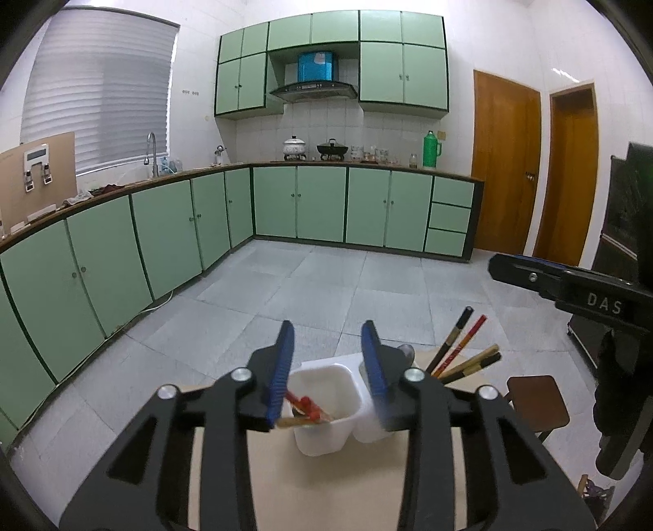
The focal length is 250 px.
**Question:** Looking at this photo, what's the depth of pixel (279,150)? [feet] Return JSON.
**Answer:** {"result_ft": 8.5}

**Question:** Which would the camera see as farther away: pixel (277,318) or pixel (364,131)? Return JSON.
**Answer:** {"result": "pixel (364,131)"}

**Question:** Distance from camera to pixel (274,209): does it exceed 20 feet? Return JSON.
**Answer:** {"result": false}

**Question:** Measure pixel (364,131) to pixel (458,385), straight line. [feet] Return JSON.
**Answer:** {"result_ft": 8.3}

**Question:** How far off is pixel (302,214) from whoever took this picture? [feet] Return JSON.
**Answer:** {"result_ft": 7.5}

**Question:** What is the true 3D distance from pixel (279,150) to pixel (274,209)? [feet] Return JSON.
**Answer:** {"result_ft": 2.7}

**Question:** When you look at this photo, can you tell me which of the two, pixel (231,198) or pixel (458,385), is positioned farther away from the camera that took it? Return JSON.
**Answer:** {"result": "pixel (231,198)"}

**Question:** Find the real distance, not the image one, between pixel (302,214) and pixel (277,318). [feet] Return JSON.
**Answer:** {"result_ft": 4.0}

